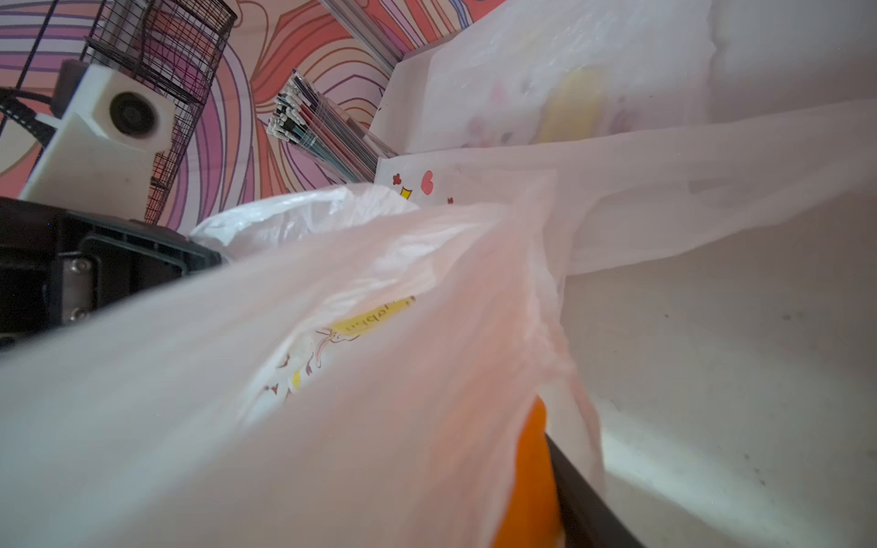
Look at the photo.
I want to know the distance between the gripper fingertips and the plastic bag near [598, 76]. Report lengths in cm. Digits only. 34.4
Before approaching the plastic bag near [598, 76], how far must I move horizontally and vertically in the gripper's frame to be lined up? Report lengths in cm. 16.5 to the right; 11.4 up
